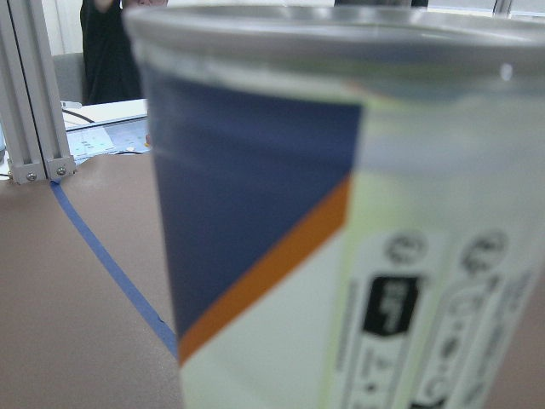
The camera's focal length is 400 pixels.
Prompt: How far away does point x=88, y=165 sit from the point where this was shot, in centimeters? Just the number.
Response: 52

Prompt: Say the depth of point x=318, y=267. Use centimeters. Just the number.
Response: 14

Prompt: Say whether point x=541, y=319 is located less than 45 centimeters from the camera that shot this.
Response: Yes

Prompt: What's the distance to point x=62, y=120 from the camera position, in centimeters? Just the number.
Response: 46

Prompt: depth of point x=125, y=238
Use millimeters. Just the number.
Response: 386

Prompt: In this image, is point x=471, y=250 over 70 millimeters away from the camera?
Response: Yes

